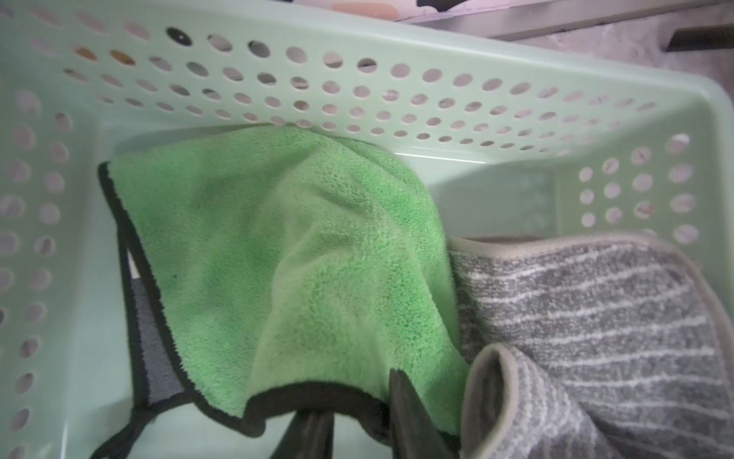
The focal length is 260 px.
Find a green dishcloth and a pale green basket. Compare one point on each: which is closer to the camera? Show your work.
Green dishcloth: pixel (281, 228), depth ≈ 13.3 cm
Pale green basket: pixel (549, 144), depth ≈ 16.2 cm
Comparison: 13.3 < 16.2
Closer: green dishcloth
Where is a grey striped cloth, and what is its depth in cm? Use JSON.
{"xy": [608, 308], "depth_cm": 12.1}
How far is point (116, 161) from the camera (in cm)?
13.8
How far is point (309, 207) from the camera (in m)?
0.120
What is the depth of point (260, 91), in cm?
12.4
